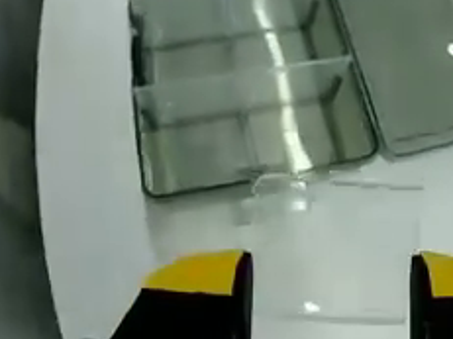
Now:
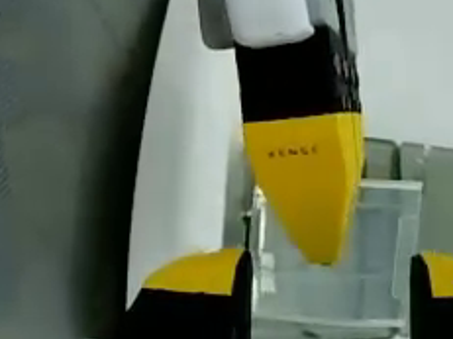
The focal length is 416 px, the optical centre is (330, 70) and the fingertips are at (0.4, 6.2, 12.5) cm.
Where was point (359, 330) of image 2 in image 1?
[333, 159]
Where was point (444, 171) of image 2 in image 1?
out of view
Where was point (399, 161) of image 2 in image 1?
out of view
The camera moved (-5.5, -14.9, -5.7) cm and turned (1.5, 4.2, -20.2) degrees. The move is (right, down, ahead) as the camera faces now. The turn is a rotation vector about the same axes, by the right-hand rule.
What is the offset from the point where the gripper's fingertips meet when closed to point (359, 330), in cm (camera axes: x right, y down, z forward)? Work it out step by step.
Match in image 1: (333, 159)
Lens distortion: too large to triangulate
Estimated depth ≈ 26.9 cm
Right of the camera ≈ 2.2 cm
Down from the camera ≈ 19.7 cm
From the fingertips = (right, down, depth) - fingertips = (2.2, 19.7, 26.9) - (0.4, 6.2, 12.5) = (1.8, 13.5, 14.4) cm
Would closing now pinch that exact spot? no
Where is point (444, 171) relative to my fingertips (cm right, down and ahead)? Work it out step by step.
Match in image 1: out of view, so can't triangulate
Estimated depth ≈ 35.4 cm
Right of the camera ≈ 10.1 cm
Down from the camera ≈ 9.1 cm
From the fingertips = (right, down, depth) - fingertips = (10.1, 9.1, 35.4) - (0.4, 6.2, 12.5) = (9.7, 2.9, 22.9) cm
Would closing now pinch that exact spot? no
